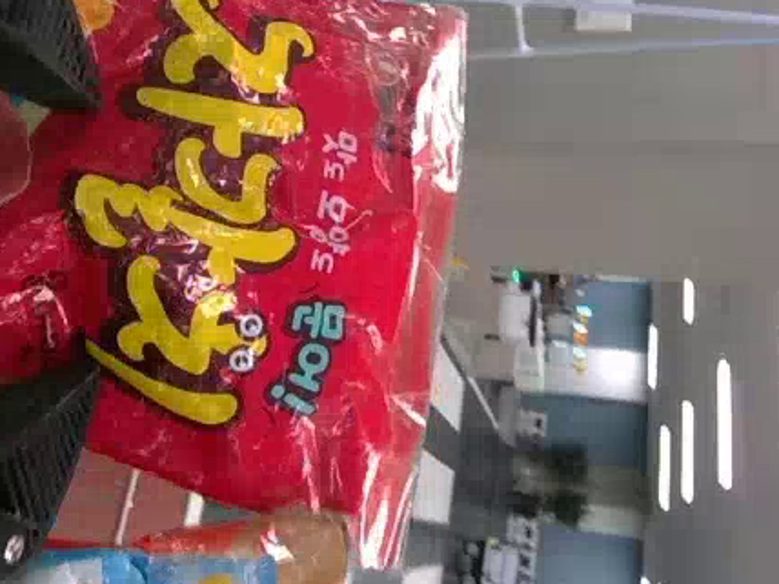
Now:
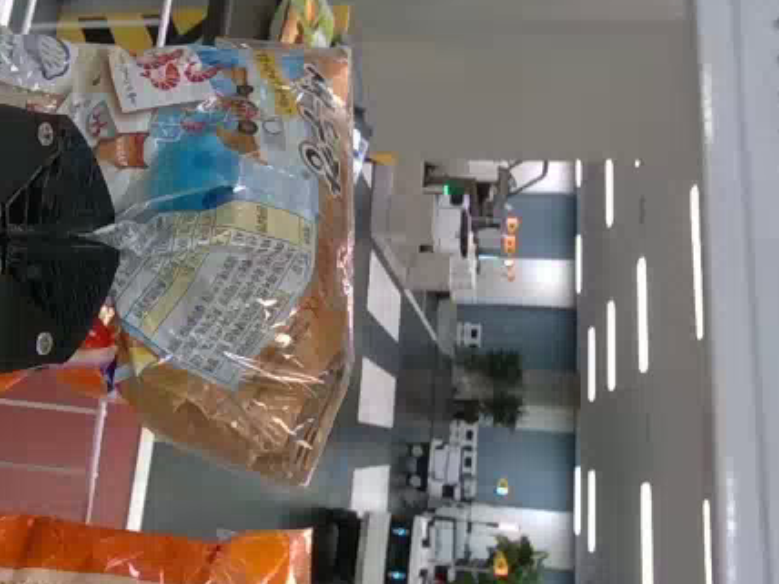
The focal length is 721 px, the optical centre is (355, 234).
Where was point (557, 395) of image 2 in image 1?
[624, 495]
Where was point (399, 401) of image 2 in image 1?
[456, 493]
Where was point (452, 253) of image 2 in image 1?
[519, 341]
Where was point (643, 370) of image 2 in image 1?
[725, 483]
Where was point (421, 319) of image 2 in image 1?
[483, 406]
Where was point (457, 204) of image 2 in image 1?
[527, 291]
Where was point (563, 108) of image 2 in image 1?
[657, 228]
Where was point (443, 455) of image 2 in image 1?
[499, 556]
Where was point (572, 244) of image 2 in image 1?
[645, 334]
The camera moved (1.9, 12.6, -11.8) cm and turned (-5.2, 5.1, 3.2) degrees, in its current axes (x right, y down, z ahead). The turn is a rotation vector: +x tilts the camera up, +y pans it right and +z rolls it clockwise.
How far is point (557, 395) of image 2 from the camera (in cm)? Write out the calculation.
Match in image 1: (624, 495)
Lens distortion: small
Without the rotation = (624, 495) rotated by (5.2, -5.1, -3.2) degrees = (558, 404)
Parallax in y = 404 - 395 = 9 px, too small to triangulate
Estimated depth ≈ 836.9 cm
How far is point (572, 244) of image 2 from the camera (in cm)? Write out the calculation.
Match in image 1: (645, 334)
Lens distortion: small
Without the rotation = (645, 334) rotated by (5.2, -5.1, -3.2) degrees = (574, 252)
Parallax in y = 252 - 244 = 8 px, too small to triangulate
Estimated depth ≈ 868.7 cm
